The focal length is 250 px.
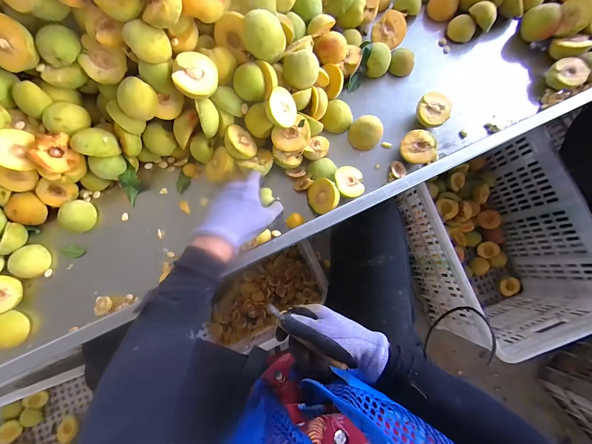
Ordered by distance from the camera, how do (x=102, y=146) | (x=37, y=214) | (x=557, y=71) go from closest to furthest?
(x=102, y=146) < (x=37, y=214) < (x=557, y=71)

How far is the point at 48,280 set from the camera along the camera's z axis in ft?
1.44

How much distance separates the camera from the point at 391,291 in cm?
46.8

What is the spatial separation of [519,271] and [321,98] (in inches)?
34.85

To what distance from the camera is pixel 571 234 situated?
2.155 feet

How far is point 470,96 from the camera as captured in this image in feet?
1.73

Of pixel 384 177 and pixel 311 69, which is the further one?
pixel 384 177

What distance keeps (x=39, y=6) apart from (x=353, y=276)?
60.6 cm

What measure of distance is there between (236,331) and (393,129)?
0.64 meters

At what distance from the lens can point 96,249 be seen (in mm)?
449

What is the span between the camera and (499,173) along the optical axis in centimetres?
78.3

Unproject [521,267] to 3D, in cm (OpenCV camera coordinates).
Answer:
(73.7, 14.9, 82.8)

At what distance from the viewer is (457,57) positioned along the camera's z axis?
0.54 metres

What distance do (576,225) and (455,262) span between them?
355mm

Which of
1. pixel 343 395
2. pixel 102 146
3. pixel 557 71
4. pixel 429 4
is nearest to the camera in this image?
pixel 343 395

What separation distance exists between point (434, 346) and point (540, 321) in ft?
0.97

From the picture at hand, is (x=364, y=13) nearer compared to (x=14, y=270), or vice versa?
(x=14, y=270)

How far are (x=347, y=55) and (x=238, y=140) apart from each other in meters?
0.27

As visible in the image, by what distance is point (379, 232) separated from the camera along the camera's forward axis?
18.75 inches

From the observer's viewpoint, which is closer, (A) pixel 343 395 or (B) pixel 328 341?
(A) pixel 343 395

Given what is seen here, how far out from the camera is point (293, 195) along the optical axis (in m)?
0.49

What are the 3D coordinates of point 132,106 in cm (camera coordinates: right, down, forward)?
(-23.6, -16.6, 36.5)

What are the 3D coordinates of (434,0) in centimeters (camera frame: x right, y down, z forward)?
(29.5, -47.0, 53.9)
